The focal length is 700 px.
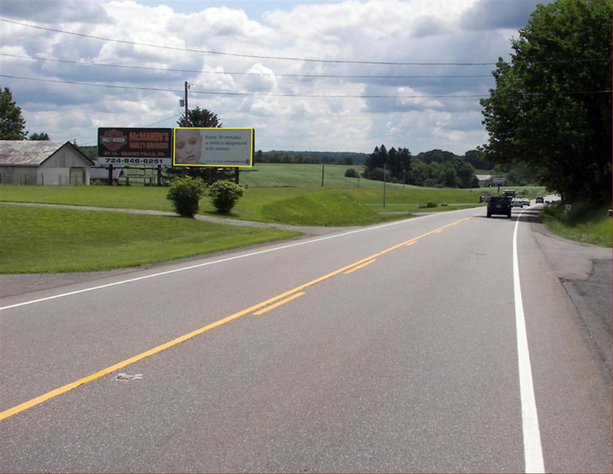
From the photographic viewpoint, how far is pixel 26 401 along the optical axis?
6.27 m

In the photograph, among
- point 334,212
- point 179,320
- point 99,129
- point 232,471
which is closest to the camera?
point 232,471

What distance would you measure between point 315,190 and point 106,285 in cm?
5385

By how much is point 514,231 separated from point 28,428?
1331 inches

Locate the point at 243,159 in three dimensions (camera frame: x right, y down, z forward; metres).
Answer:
(-5.45, -6.67, 60.47)

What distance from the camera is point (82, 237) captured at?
922 inches

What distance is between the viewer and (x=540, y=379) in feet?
24.3

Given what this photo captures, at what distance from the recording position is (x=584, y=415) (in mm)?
6199

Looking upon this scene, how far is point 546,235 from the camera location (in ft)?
112

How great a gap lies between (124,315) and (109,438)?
211 inches

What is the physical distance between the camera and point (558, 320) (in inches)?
436

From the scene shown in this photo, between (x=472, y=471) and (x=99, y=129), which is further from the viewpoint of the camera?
(x=99, y=129)

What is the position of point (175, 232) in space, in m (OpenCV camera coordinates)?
(-5.17, -0.17, 27.69)

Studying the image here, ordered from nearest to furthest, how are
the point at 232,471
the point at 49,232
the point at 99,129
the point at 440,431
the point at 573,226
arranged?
1. the point at 232,471
2. the point at 440,431
3. the point at 49,232
4. the point at 573,226
5. the point at 99,129

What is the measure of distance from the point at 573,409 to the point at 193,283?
30.5ft

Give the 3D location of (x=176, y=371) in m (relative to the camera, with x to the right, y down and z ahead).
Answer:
(-1.35, 1.41, 7.31)

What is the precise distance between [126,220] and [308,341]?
2167 centimetres

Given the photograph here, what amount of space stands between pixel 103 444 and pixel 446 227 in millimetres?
33567

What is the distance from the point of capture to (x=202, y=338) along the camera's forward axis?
899 centimetres

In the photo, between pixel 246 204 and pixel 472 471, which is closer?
pixel 472 471

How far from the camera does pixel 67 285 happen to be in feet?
46.5

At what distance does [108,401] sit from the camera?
20.7 ft
